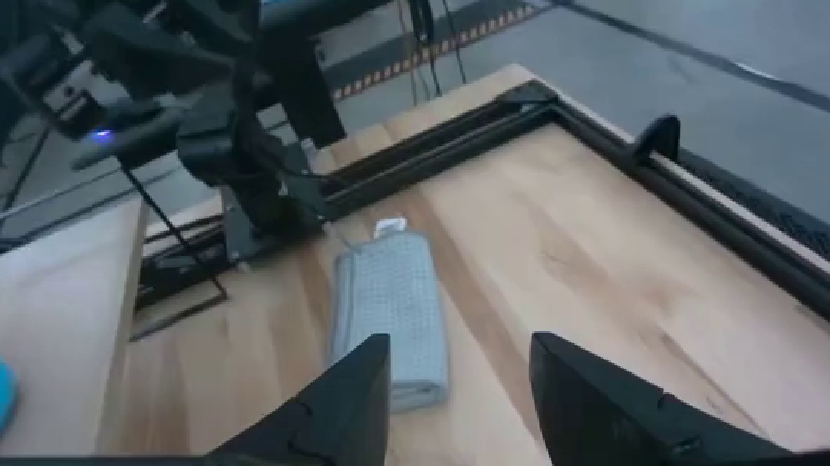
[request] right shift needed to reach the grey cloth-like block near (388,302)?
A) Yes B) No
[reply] B
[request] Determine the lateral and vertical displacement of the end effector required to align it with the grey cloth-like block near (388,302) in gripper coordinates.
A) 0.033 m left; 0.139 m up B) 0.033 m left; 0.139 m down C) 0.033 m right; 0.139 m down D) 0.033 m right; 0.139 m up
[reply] B
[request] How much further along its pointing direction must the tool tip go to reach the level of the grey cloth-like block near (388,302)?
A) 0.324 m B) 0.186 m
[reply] A
